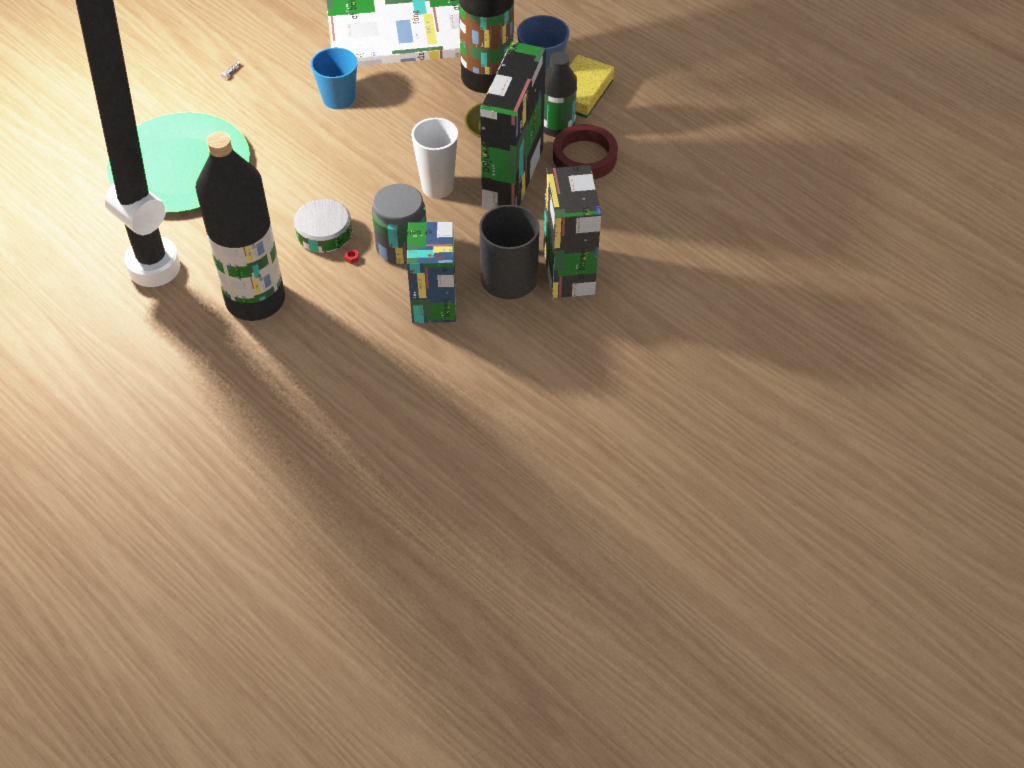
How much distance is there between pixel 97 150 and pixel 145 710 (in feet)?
3.186

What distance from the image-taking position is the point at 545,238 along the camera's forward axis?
1.983 meters

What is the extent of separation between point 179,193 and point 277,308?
0.291 m

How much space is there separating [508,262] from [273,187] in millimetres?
439

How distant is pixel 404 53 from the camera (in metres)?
2.269

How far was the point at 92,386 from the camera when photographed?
187.2 centimetres

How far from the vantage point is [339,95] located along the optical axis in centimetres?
218.1

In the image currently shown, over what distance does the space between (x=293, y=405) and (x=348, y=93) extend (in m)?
0.603

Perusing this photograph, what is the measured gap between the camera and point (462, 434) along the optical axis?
71.89 inches

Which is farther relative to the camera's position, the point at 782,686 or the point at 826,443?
the point at 826,443

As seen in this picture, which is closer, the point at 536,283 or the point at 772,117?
the point at 536,283

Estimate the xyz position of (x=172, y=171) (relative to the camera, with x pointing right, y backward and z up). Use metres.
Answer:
(-0.534, -2.118, 0.334)

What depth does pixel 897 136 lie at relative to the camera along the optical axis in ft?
7.142

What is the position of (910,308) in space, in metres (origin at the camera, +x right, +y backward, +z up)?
(0.580, -1.961, 0.110)

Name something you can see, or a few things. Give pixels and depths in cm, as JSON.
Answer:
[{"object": "book", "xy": [395, 29], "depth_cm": 230.4}, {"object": "sponge", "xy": [590, 83], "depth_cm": 220.5}]

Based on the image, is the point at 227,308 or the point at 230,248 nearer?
the point at 230,248

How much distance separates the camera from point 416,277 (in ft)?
6.107

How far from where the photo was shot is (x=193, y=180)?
2106 mm
